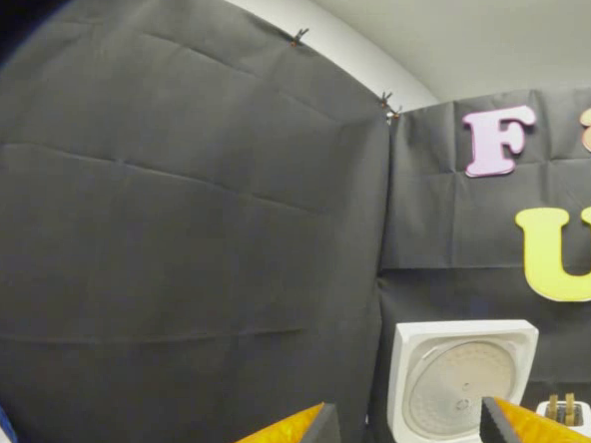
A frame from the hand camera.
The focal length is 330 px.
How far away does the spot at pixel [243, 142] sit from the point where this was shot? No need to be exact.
885mm
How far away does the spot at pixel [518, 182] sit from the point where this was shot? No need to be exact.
867mm
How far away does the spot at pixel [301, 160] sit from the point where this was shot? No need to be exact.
1031mm
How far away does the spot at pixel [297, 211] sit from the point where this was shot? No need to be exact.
988mm
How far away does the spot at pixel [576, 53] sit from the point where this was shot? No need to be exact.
1514mm
